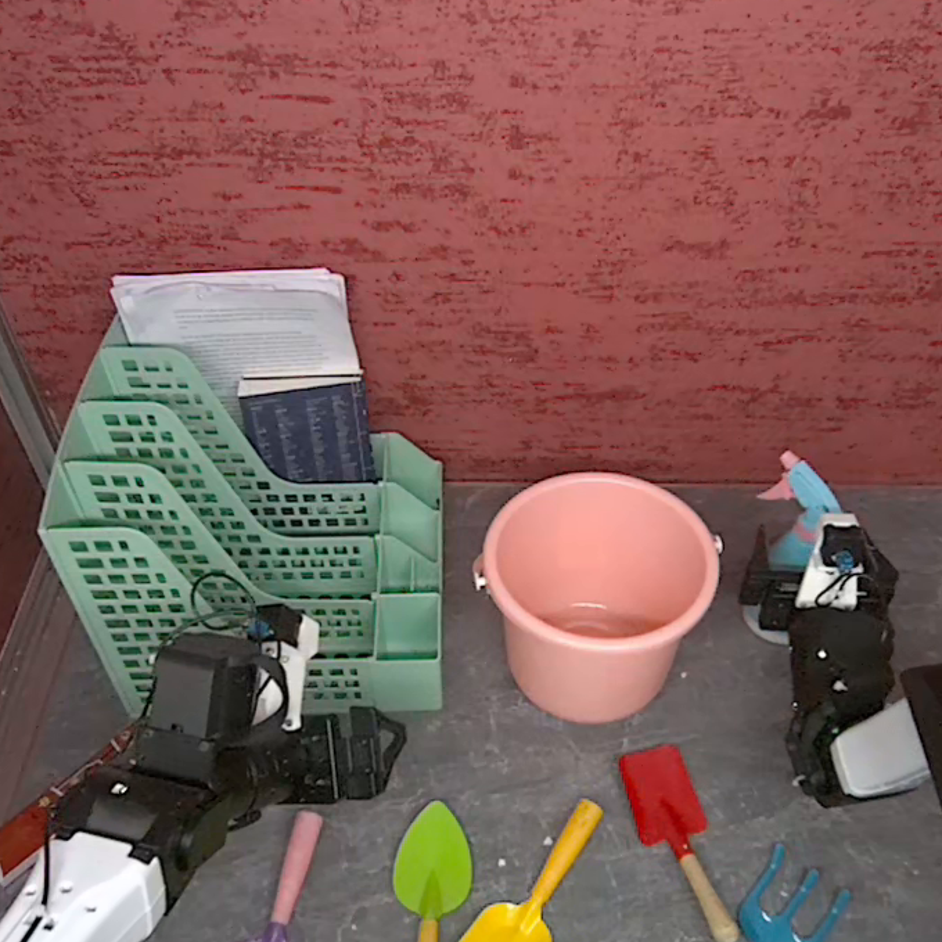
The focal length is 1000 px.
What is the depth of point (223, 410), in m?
1.033
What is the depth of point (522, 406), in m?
1.173
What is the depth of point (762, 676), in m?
1.069
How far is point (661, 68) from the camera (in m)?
0.868
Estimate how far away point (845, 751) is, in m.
0.811
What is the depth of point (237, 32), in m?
0.850
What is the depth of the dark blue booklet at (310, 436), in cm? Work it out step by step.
Endpoints: (250, 441), (369, 430)
Real size ~ 12.9 cm
Size in pixels = sqrt((369 - 250)**2 + (441 - 430)**2) = 120 px
Distance from the camera = focal length * real size / size in pixels = 1000 * 12.9 / 120 = 107.5 cm
